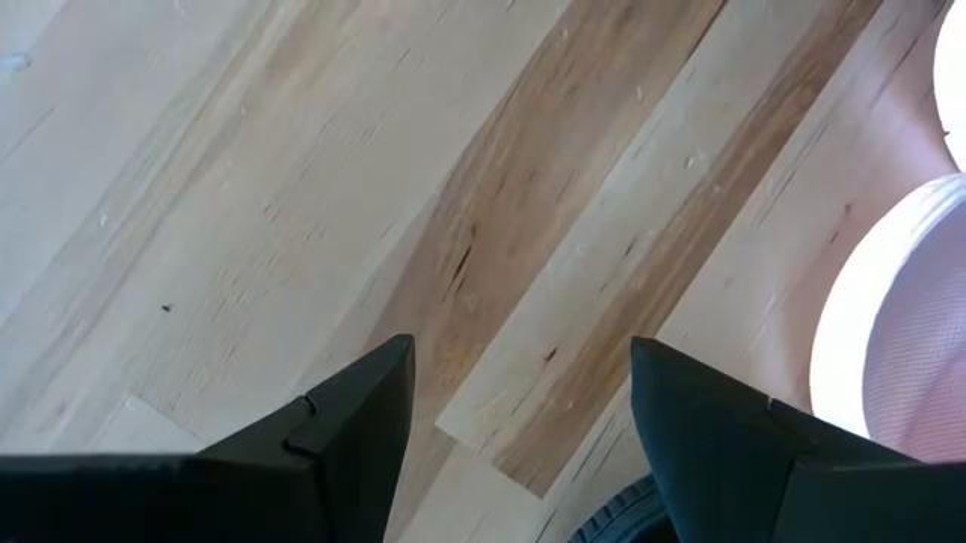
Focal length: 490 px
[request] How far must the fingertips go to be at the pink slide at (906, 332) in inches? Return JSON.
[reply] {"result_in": 5.9}
